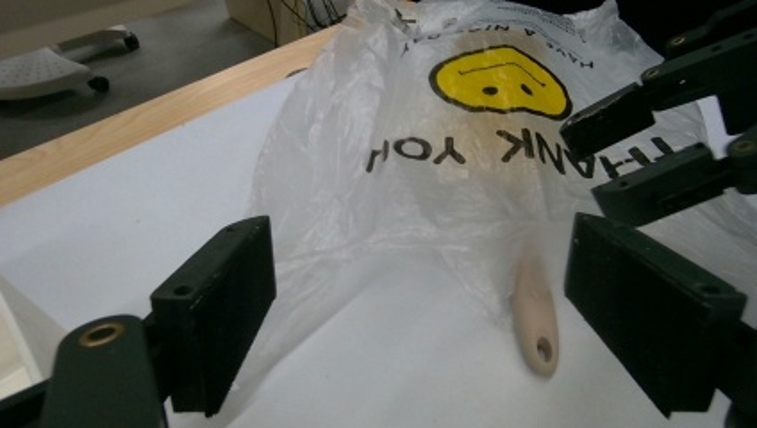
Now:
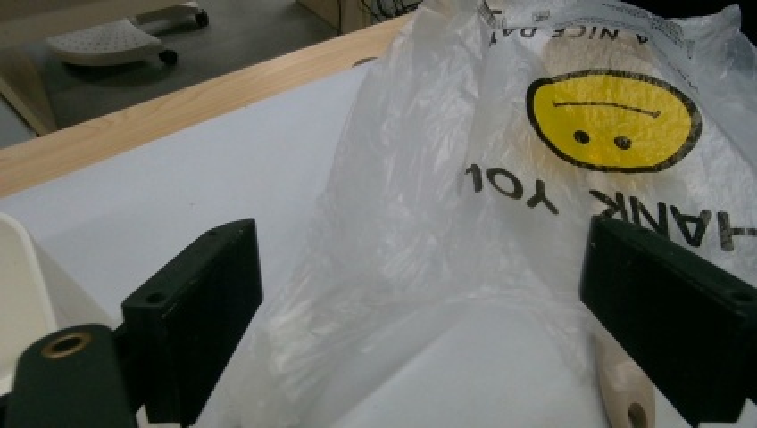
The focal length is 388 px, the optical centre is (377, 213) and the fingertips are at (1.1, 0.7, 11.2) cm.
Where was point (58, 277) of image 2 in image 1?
[20, 301]
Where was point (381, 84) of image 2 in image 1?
[307, 93]
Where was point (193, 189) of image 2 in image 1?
[138, 208]
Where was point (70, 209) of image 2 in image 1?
[13, 239]
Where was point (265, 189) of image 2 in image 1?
[207, 200]
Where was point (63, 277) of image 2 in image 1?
[25, 301]
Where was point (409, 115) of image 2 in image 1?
[328, 113]
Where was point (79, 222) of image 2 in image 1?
[25, 250]
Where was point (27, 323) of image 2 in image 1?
out of view
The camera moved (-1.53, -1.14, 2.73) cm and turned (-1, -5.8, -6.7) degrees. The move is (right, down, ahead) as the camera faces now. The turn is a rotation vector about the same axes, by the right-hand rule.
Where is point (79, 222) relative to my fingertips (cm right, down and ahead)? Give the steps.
Match in image 1: (25, 250)
Lens distortion: small
Corrected for the turn = (25, 250) rotated by (1, 5.8, 6.7) degrees = (90, 205)
Shift in y = 205 - 222 = -17 px
Pixels from centre = 205 - 213 = -8 px
Depth = (focal length * move down - pixels from centre * move ahead) / shift = (388 * (-1.14) - (-8) * 2.73) / (-17) = (-442.32 - (-21.84)) / (-17) = -420.48 / (-17) = 24.7 cm
Right of the camera: about -19.2 cm
Down from the camera: about 0.6 cm
From the fingertips = (right, down, depth) - fingertips = (-19.2, 0.6, 24.7) - (1.1, 0.7, 11.2) = (-20.3, -0.1, 13.5) cm
If I closed now, would that point be between the fingertips? no
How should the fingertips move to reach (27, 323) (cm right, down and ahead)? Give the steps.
Match in image 1: out of view, so can't triangulate
Depth by eye: about 17.5 cm
Right of the camera = (x - centre x) * depth / focal length = (27 - 377) * 17.5 / 388 = -15.8 cm
Down from the camera = (y - centre y) * depth / focal length = (323 - 213) * 17.5 / 388 = 5.0 cm
From the fingertips = (right, down, depth) - fingertips = (-15.8, 5.0, 17.5) - (1.1, 0.7, 11.2) = (-16.9, 4.3, 6.3) cm
If I closed now, would that point be between the fingertips? no
